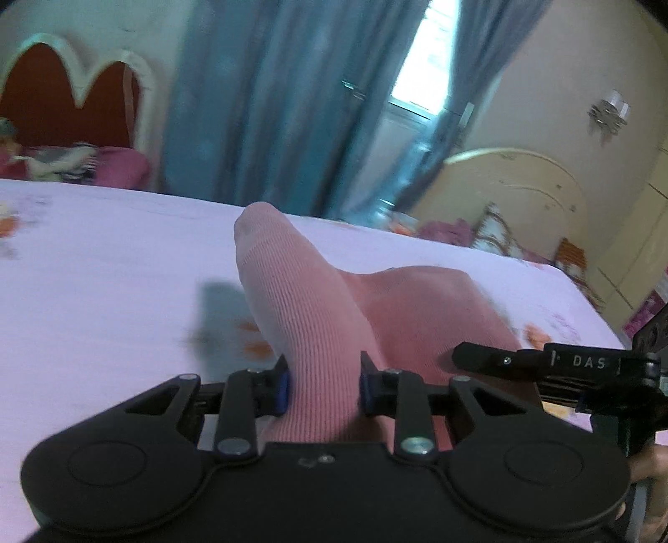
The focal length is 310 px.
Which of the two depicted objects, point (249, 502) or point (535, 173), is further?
point (535, 173)

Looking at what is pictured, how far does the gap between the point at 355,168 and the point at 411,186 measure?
0.917 feet

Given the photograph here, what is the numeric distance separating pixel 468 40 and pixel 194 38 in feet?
3.67

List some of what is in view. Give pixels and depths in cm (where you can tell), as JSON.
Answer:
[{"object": "cream headboard", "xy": [514, 201], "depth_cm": 149.0}, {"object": "floral bed sheet", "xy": [105, 267], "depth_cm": 31.7}, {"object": "pink ribbed knit garment", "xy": [317, 318]}]

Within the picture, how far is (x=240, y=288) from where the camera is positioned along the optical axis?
0.37m

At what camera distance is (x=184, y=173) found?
1172 millimetres

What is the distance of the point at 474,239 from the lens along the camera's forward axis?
1.46m

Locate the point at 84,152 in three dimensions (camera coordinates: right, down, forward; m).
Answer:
(-1.032, -0.555, 0.937)

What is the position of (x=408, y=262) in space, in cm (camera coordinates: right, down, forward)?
(14.8, -3.7, 54.4)

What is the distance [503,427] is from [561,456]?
1.8 cm

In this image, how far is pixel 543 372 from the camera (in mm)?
165

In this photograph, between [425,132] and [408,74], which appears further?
[425,132]

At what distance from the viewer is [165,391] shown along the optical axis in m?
0.09

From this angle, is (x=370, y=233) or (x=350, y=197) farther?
(x=350, y=197)

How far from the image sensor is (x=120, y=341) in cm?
25.7

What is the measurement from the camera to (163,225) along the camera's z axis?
0.42m

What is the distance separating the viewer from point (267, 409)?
10.8 cm

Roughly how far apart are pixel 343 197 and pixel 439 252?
788 millimetres
